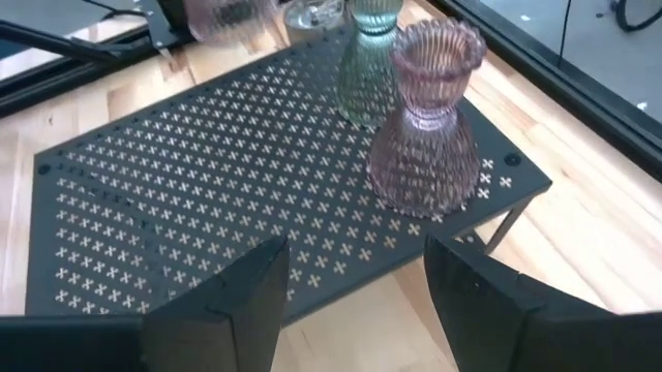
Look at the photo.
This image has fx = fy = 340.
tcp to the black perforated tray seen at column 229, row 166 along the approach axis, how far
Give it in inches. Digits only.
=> 5.3
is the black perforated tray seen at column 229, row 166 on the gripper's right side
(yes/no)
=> no
